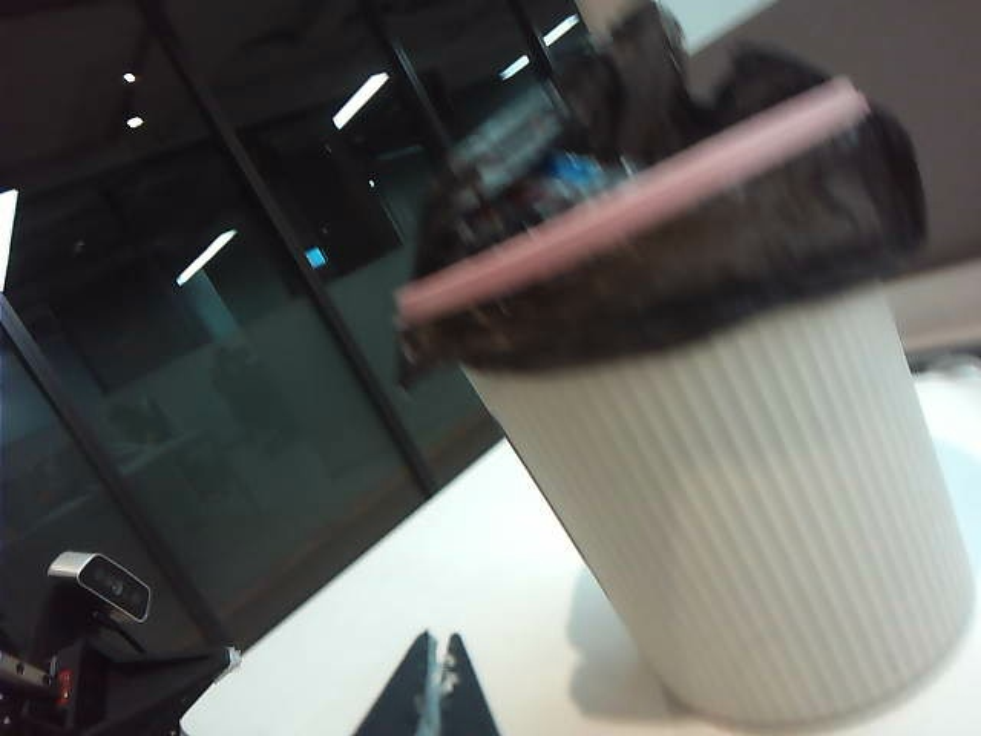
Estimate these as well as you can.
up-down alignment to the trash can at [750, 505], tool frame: 120 millimeters down
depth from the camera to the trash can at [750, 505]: 291 millimeters
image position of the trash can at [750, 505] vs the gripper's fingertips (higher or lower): higher
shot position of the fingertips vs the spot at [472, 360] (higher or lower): lower
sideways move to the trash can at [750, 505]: 110 millimeters to the right
